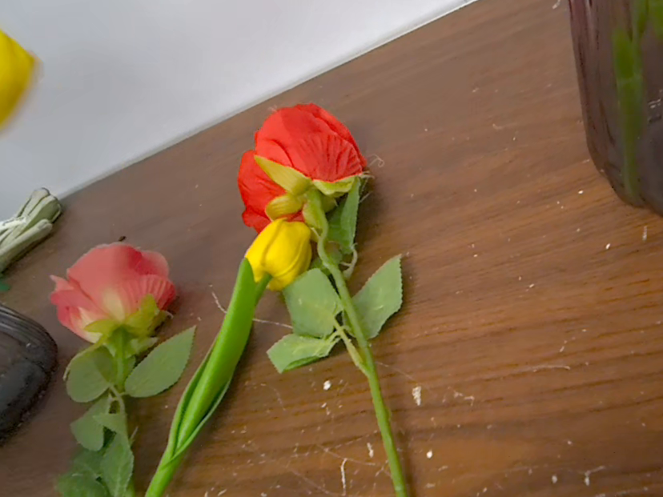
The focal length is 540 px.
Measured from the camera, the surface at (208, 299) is 421 mm away.
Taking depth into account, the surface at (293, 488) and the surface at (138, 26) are 481 mm apart.
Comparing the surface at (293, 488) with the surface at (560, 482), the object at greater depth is the surface at (293, 488).
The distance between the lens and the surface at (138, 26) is 597 mm.
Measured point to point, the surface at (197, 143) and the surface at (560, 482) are 535 mm apart.
